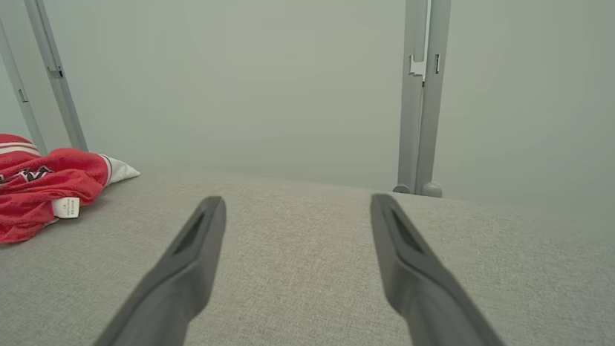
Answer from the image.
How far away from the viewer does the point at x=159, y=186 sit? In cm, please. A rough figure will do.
54 cm.
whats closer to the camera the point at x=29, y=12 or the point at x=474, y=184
The point at x=474, y=184.
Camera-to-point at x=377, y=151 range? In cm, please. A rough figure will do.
78 cm.
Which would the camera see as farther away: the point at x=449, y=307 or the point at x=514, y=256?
The point at x=514, y=256.
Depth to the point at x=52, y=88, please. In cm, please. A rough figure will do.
103 cm.
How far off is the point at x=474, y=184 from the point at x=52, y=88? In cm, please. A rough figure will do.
115 cm.
